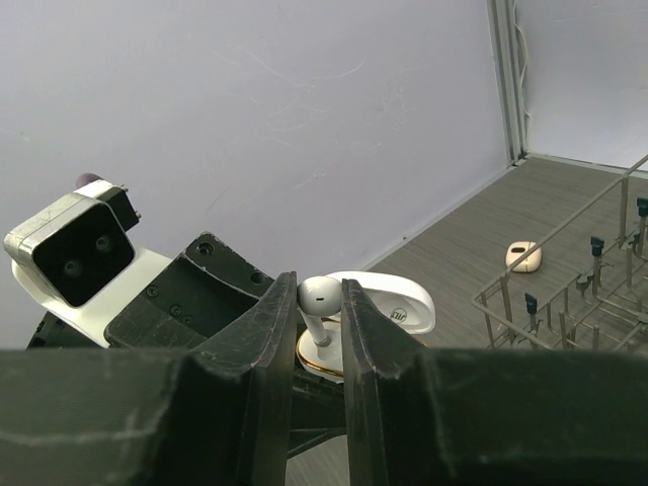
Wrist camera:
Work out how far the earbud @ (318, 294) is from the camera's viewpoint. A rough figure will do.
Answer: ~0.14 metres
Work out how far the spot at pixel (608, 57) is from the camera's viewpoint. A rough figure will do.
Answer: ~0.61 metres
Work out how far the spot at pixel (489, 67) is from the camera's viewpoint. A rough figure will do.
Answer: ~0.74 metres
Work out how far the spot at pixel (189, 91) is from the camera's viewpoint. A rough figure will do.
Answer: ~0.53 metres
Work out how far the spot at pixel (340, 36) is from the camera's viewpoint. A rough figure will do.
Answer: ~0.59 metres
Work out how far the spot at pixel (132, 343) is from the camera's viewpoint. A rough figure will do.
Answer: ~0.17 metres
